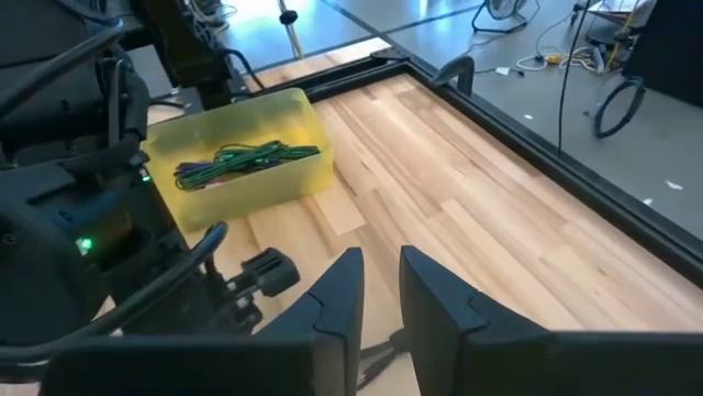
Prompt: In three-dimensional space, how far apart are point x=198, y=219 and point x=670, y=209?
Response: about 182.4 cm

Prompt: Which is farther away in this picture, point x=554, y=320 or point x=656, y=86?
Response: point x=656, y=86

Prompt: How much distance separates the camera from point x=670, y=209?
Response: about 146.0 cm

